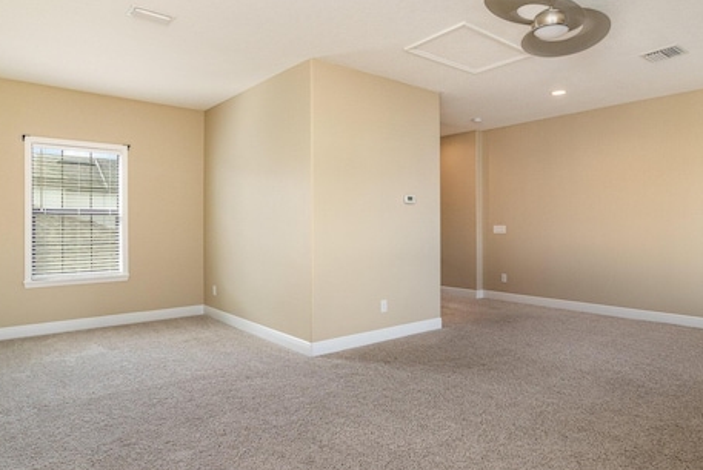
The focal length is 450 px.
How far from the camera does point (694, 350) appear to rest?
4046 mm

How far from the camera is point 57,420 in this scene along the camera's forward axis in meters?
2.85

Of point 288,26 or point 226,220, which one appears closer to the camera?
point 288,26

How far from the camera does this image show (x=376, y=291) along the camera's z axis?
4559mm

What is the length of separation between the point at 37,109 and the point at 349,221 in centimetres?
363

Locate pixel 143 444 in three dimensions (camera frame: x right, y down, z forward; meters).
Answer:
(-1.11, 1.13, 2.50)

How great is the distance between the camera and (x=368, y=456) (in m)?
2.31

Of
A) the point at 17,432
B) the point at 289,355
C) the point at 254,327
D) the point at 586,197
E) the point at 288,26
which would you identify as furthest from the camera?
the point at 586,197

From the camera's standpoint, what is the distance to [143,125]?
222 inches

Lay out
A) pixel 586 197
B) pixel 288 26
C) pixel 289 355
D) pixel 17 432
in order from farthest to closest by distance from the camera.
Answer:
1. pixel 586 197
2. pixel 289 355
3. pixel 288 26
4. pixel 17 432

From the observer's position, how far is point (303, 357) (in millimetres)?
4087

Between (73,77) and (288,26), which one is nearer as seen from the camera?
(288,26)

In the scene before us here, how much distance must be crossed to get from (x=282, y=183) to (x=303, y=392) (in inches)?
82.2

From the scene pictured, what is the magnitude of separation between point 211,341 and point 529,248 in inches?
179

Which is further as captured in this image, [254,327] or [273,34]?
[254,327]

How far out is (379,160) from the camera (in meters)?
4.55

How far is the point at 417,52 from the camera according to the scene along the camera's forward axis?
152 inches

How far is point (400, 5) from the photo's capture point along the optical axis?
3.02 meters

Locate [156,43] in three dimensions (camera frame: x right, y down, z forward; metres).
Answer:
(-1.60, -1.58, 3.78)

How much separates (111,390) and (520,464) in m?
2.80

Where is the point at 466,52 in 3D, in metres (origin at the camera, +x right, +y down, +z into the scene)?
(1.00, -1.58, 3.85)

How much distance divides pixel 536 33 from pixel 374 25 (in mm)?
1205

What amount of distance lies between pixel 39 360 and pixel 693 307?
6.68 metres
